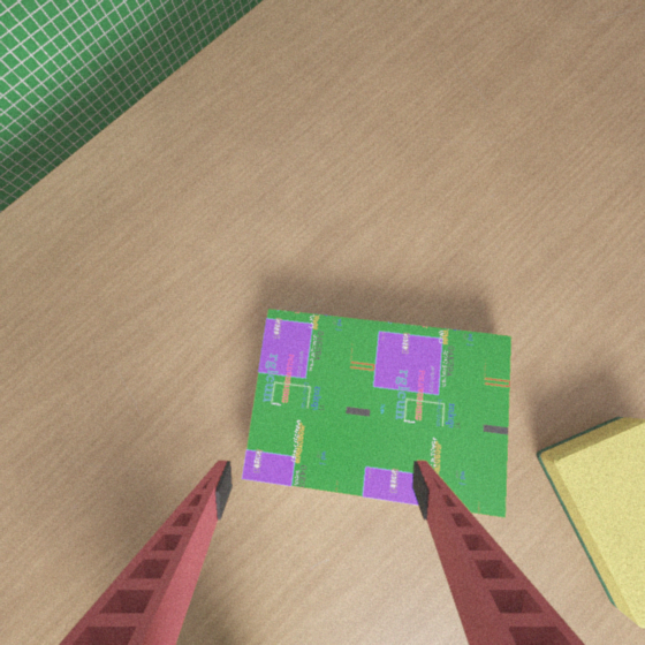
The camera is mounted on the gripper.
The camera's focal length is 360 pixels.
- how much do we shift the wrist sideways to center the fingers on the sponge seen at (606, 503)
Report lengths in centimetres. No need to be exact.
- For the sponge seen at (606, 503): 18 centimetres to the right.
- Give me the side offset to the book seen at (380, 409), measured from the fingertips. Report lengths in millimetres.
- 41 millimetres to the right, roughly.
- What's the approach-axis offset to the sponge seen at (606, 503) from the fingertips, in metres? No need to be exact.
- Around 0.07 metres forward.
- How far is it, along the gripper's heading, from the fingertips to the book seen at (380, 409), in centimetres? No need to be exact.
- Approx. 10 centimetres.
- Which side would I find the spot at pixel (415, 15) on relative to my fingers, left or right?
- Pretty sure it's right.
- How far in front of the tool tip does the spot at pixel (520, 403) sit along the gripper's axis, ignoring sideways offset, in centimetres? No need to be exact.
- Approx. 12 centimetres.
